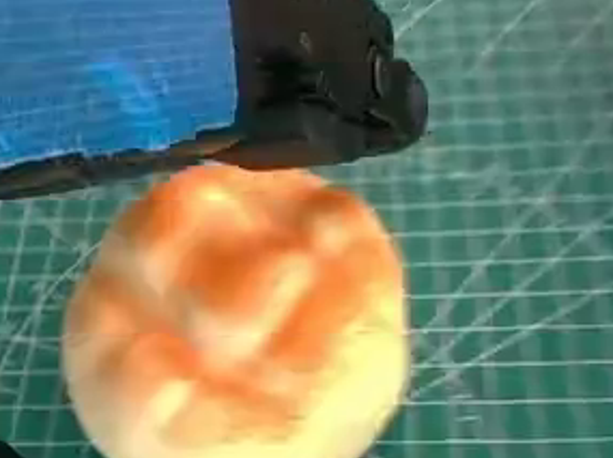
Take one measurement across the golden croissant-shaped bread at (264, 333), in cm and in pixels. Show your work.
Physical span ≈ 7.1 cm
Edge pixels: (65, 333), (405, 333)
Span in pixels = 405 - 65 = 340 px
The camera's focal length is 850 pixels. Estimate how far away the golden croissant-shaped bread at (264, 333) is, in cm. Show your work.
Depth = focal length * physical span / span in pixels = 850 * 7.1 / 340 = 17.8 cm
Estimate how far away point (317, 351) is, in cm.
16.6
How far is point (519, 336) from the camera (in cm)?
20.4
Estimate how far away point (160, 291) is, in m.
0.172
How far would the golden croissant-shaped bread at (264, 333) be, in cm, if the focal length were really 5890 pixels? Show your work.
Depth = focal length * physical span / span in pixels = 5890 * 7.1 / 340 = 123.0 cm
